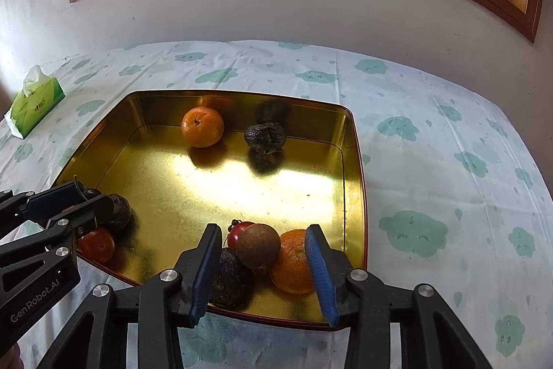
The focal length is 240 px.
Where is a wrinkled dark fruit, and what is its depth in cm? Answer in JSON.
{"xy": [267, 137], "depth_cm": 20.3}
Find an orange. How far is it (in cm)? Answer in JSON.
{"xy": [290, 274], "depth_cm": 12.5}
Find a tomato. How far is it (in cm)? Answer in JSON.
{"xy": [97, 246], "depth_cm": 13.5}
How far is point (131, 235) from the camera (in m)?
0.168
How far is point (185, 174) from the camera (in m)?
0.210
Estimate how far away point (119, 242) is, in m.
0.162
